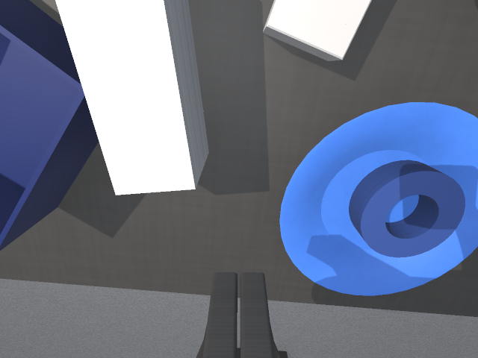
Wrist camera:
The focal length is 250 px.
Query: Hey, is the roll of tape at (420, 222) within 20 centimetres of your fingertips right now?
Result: yep
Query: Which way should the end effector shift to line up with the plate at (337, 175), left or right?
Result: right
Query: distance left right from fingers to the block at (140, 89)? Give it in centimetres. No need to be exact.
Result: 4 left
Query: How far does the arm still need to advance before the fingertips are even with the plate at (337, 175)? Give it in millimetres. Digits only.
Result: 86
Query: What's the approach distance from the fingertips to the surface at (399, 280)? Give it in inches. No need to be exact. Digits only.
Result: 3
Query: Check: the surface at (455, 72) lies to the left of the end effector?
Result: nope
